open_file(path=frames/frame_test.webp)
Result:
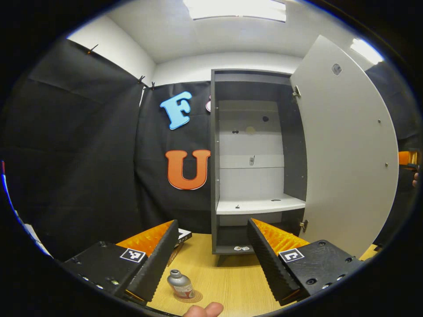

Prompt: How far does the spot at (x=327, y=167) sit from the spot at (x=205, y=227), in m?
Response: 0.767m

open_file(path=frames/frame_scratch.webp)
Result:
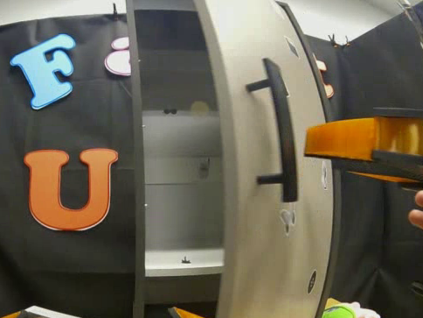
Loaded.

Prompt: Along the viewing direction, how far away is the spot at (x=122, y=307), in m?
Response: 0.702m

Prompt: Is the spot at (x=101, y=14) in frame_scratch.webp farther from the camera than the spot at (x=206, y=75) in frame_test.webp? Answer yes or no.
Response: no

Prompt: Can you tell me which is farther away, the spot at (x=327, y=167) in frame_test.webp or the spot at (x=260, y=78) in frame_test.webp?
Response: the spot at (x=260, y=78) in frame_test.webp

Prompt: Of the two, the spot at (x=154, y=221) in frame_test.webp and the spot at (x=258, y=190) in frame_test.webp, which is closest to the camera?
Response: the spot at (x=258, y=190) in frame_test.webp

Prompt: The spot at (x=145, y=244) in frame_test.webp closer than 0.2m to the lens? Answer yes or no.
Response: yes

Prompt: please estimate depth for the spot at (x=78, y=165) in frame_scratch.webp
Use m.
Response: 0.780m

